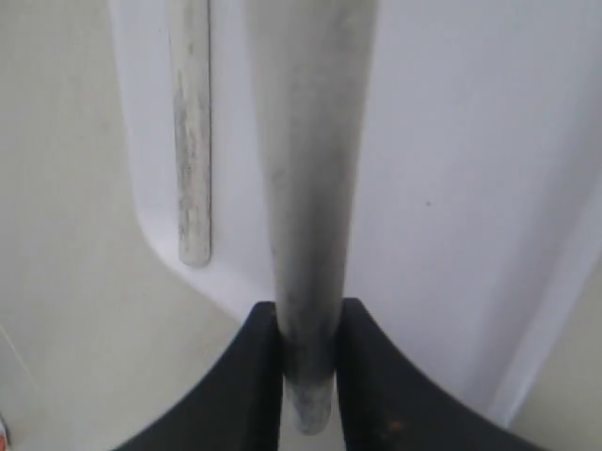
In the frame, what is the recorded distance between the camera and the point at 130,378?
37.9 centimetres

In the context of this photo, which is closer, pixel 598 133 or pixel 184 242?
pixel 598 133

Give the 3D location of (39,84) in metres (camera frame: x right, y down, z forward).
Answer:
(-0.160, -0.076, 0.290)

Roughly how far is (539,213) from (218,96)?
12.6cm

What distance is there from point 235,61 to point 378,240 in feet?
0.282

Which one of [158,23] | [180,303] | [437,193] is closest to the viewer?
[437,193]

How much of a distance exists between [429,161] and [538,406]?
8.5cm

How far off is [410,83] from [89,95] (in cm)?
19.1

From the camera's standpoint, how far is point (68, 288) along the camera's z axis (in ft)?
1.304

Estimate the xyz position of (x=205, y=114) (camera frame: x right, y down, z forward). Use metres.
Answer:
(-0.040, -0.040, 0.197)

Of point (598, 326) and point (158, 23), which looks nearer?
point (598, 326)

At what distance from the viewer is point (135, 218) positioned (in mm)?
275

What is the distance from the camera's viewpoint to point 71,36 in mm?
245

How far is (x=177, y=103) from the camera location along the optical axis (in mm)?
197

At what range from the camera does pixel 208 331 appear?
0.268m

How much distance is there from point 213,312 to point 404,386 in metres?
0.192

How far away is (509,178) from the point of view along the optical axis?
128mm

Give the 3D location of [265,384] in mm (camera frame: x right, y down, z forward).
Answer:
(-6, 32, 85)

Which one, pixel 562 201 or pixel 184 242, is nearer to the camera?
pixel 562 201

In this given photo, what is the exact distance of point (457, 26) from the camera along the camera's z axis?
0.400 feet

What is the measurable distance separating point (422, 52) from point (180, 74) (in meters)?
0.103

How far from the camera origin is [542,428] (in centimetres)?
15.0

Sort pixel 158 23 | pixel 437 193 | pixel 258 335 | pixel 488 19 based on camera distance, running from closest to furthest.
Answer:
pixel 258 335 → pixel 488 19 → pixel 437 193 → pixel 158 23
